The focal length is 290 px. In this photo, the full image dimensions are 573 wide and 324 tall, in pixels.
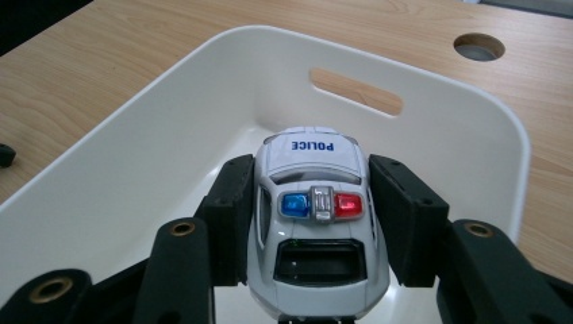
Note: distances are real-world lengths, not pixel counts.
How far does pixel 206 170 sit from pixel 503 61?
0.312 meters

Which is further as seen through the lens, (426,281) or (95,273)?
(95,273)

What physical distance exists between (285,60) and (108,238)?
0.579 feet

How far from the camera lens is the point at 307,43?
7.80 inches

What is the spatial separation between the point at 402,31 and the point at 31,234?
0.380 metres

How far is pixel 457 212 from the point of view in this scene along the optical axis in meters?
0.191

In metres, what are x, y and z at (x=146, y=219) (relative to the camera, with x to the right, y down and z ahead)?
(-0.105, 0.043, 0.220)

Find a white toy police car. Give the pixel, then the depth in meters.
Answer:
[314, 208], 0.069 meters

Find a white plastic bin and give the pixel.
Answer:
(168, 135)

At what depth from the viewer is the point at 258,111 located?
0.267 meters

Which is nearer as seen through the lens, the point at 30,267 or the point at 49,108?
the point at 30,267

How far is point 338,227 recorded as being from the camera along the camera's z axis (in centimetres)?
7.1

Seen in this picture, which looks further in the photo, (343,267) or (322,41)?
(322,41)

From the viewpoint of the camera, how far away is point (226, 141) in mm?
261

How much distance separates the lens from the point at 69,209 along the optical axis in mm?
169

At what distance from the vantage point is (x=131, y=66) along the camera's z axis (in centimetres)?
35.7

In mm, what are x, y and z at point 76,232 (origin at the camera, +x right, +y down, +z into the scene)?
(-128, 44, 178)

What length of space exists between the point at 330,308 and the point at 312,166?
3.4cm

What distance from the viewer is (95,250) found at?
0.193 meters
